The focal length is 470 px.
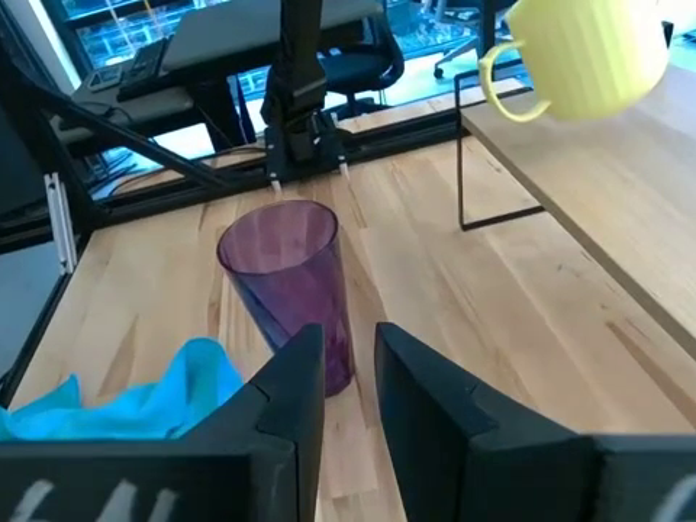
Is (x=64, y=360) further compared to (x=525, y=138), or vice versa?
(x=64, y=360)

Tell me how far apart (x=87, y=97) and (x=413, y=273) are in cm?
101.7

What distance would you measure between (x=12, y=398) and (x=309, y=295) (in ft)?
1.243

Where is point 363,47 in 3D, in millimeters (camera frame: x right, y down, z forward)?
(80, -1188, 2613)

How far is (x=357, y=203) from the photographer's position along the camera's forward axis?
64.7 centimetres

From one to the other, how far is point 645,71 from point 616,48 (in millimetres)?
33

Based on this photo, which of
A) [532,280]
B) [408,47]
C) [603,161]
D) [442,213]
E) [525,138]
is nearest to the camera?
[603,161]

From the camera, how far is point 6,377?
1.600 feet

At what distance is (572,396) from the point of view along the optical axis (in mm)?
376

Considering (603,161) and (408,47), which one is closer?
(603,161)

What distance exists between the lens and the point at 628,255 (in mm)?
276

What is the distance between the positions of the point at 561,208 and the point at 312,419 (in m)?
0.298

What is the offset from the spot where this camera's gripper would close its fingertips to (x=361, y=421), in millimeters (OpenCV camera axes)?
(9, 113, 277)

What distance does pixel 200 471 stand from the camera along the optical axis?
3.3 cm

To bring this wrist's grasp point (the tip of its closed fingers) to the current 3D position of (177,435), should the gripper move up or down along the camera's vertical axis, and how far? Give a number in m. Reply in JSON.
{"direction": "down", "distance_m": 0.128}

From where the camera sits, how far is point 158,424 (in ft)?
1.271

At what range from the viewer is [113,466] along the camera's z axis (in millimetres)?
33

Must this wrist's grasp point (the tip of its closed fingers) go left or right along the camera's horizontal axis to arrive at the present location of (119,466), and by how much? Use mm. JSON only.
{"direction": "left", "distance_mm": 19}

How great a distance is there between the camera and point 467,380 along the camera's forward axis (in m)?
0.077

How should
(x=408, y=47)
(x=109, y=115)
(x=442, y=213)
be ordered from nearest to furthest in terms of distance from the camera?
(x=442, y=213)
(x=109, y=115)
(x=408, y=47)

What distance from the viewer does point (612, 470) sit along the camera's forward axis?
37mm

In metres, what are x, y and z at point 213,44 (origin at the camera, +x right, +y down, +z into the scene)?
(-0.281, -0.453, 0.957)

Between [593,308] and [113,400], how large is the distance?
44.4cm

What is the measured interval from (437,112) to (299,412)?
0.788 metres

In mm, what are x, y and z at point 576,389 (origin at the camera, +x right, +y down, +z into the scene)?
(178, 101, 381)

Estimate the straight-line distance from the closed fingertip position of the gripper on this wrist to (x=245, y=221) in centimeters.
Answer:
26.8

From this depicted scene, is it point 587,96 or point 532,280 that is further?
point 532,280
